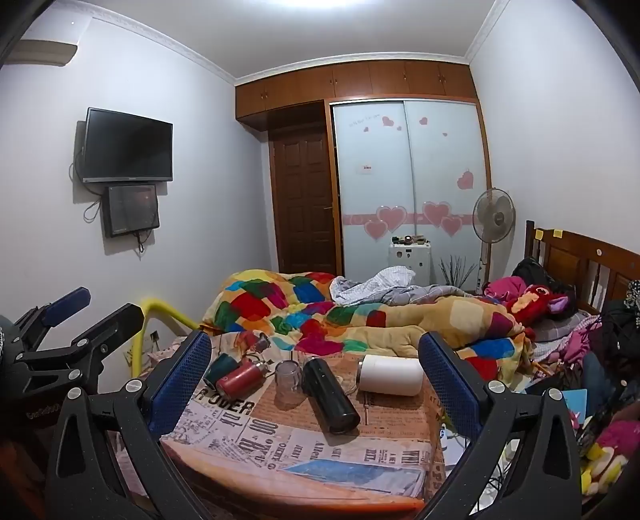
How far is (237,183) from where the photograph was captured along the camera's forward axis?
248.0 cm

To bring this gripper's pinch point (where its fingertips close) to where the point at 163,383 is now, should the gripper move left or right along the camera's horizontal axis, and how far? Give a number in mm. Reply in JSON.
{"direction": "left", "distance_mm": 62}

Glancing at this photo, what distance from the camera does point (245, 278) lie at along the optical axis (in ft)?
4.19

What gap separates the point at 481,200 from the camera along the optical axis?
1.48 metres

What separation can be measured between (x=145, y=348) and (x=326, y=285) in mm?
1253

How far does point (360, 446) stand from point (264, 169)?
3210 millimetres

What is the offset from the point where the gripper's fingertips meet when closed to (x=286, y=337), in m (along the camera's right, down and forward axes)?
(-0.105, 0.256, 0.831)

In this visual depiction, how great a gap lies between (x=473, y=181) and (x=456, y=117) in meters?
0.66

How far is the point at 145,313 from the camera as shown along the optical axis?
1.26 m

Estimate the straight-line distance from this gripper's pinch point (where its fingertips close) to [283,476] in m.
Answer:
0.37

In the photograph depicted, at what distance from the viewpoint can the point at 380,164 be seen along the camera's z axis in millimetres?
2135

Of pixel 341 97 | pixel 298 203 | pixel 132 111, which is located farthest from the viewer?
pixel 298 203

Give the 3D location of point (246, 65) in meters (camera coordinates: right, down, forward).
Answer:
(-0.681, -2.057, 1.872)

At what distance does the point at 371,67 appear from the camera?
1.83 m

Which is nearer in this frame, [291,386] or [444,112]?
[291,386]

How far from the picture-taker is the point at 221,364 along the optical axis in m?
0.55

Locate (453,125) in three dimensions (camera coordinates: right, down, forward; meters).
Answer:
(1.352, -1.331, 1.808)

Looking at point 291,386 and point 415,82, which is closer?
point 291,386

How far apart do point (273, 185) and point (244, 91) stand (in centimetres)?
128.8

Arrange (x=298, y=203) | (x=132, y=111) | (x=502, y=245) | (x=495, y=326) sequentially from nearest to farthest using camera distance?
(x=495, y=326)
(x=132, y=111)
(x=502, y=245)
(x=298, y=203)

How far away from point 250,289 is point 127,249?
0.87 m

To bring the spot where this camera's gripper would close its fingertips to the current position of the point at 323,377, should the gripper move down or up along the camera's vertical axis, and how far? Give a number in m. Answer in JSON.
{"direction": "down", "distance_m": 0.203}

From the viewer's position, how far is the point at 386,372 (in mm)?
457

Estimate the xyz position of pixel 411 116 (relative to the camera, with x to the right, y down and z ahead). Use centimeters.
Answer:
(94.0, -140.6, 191.2)

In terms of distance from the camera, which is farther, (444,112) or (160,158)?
(444,112)

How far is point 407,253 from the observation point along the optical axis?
1919mm

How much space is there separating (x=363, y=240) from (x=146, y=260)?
1.88 meters
